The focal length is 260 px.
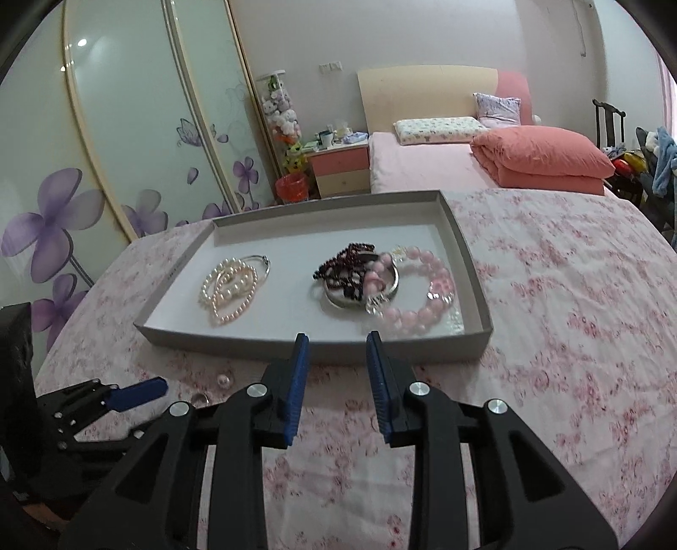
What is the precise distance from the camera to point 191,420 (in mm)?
60

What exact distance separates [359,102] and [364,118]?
15.1cm

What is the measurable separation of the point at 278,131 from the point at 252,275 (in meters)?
2.013

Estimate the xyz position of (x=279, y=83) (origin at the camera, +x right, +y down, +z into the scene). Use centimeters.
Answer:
(-45.7, -149.6, 161.3)

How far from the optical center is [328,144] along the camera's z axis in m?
1.838

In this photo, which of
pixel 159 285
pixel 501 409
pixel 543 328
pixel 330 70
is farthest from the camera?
pixel 330 70

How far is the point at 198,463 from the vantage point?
5.4 centimetres

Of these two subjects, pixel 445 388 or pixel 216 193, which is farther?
pixel 216 193

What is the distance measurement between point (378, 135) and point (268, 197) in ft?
3.447

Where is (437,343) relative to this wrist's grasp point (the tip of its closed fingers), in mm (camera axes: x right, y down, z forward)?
(59, 5, 18)

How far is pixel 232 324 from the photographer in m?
0.235

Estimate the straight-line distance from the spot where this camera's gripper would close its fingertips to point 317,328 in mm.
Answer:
85

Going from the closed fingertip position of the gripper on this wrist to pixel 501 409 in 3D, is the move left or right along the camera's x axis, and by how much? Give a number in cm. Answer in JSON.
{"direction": "right", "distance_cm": 4.9}

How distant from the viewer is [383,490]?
110mm

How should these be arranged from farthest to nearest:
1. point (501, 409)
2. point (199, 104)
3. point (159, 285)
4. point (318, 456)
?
point (199, 104)
point (159, 285)
point (318, 456)
point (501, 409)

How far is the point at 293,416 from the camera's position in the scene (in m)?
0.072

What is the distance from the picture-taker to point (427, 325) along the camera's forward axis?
18.9 centimetres

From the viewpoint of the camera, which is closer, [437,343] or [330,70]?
[437,343]

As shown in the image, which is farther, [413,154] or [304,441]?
[413,154]

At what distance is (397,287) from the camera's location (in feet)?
0.732

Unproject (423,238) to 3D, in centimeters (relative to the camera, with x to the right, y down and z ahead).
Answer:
(9.3, -4.0, 27.4)

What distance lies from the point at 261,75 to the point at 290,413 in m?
2.453

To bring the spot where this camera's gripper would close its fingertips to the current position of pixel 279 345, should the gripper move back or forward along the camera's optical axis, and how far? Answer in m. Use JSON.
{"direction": "forward", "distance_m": 0.040}

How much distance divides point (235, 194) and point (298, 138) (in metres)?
0.764

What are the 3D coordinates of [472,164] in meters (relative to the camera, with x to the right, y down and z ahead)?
(0.716, -0.584, 1.168)

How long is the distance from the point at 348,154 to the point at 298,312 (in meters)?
1.816

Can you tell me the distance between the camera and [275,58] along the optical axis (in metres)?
1.576
